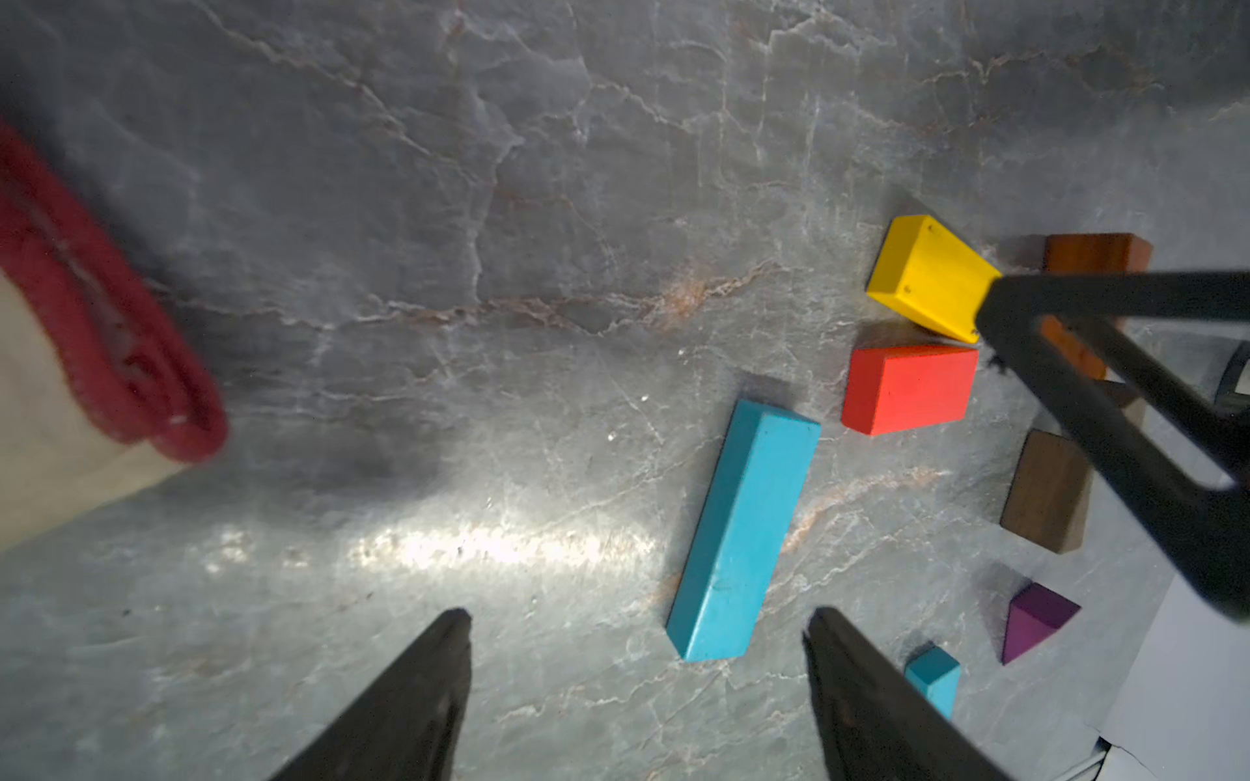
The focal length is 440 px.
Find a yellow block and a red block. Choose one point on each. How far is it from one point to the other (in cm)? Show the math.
Yellow block: at (931, 278), depth ~ 16.3 cm
Red block: at (909, 386), depth ~ 17.1 cm
Difference in the image plane ~ 3.8 cm
Depth difference = 17.1 - 16.3 = 0.8 cm
Total distance = sqrt(difference in the image plane**2 + depth difference**2) = sqrt(3.8**2 + 0.8**2) = 3.9 cm
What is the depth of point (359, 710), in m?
0.066
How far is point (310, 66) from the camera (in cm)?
9.0
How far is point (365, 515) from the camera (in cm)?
11.5
